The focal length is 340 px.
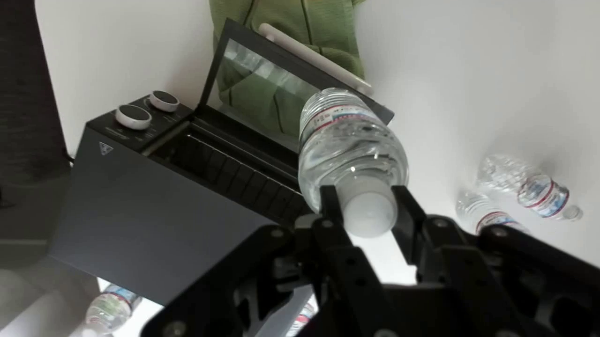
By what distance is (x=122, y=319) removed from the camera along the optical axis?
0.67 meters

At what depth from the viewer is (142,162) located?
1.389 feet

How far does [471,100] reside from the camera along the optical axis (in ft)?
1.94

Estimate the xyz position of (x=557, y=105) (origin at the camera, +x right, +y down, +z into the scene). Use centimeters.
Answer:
(43.4, -11.2, 58.5)

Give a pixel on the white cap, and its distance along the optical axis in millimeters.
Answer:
(370, 212), 156 millimeters

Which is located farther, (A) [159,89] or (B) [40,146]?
(B) [40,146]

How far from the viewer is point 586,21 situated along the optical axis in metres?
0.54

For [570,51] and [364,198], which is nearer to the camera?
[364,198]

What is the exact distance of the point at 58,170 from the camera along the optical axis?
1049 millimetres

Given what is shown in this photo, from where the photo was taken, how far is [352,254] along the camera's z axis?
0.330ft

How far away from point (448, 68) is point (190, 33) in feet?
1.42

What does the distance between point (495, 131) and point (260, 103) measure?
16.27 inches

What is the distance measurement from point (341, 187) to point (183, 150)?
441 mm

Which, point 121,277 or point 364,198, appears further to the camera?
point 121,277

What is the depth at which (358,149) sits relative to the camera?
18.7 centimetres

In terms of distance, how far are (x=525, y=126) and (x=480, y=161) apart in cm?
9.2

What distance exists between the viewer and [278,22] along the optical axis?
532 millimetres

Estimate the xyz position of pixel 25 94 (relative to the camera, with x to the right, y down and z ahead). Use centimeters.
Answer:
(-76.8, -21.3, 95.4)
